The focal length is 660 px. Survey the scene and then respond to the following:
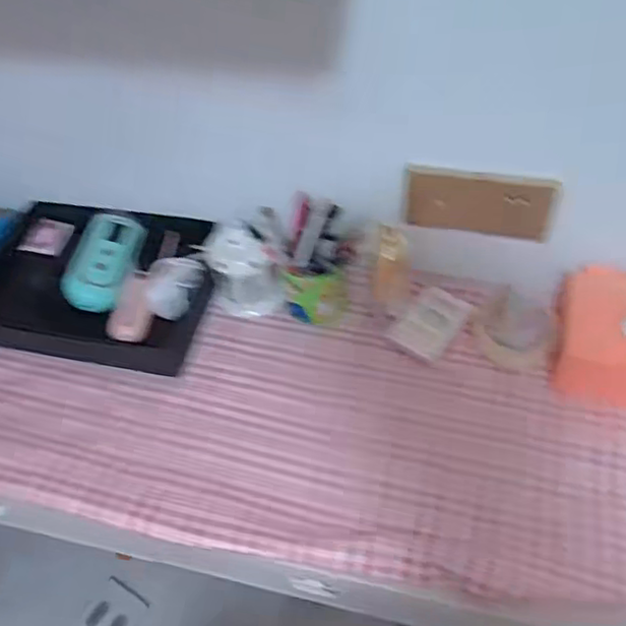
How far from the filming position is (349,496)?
27.82 inches

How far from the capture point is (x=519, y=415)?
74.4 centimetres

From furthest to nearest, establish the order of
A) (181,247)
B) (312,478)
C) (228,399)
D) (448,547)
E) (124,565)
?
1. (124,565)
2. (181,247)
3. (228,399)
4. (312,478)
5. (448,547)

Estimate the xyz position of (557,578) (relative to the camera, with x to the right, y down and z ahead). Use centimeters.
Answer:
(23.3, 25.3, 62.6)

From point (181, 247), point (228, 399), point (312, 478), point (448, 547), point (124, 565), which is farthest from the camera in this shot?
point (124, 565)

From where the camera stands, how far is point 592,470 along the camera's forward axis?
0.708m

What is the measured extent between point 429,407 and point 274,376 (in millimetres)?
194

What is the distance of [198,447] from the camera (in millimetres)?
770

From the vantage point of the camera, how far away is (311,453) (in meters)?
0.757

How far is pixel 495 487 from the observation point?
0.697 metres

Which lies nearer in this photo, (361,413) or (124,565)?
(361,413)

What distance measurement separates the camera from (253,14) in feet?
2.740

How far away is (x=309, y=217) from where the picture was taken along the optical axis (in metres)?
0.814

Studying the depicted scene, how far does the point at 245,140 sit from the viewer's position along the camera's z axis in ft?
3.087

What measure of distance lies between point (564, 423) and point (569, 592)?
19.8cm

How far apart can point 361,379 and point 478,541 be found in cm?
22.8

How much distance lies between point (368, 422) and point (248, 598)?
0.799 m

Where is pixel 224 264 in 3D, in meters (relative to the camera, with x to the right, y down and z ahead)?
(-0.112, -0.061, 0.830)

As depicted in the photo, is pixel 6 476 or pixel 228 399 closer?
pixel 6 476

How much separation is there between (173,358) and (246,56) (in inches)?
16.08

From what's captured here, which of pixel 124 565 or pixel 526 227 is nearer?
pixel 526 227

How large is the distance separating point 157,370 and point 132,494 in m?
0.164

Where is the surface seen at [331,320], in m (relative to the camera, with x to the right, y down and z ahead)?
(0.024, 0.010, 0.836)
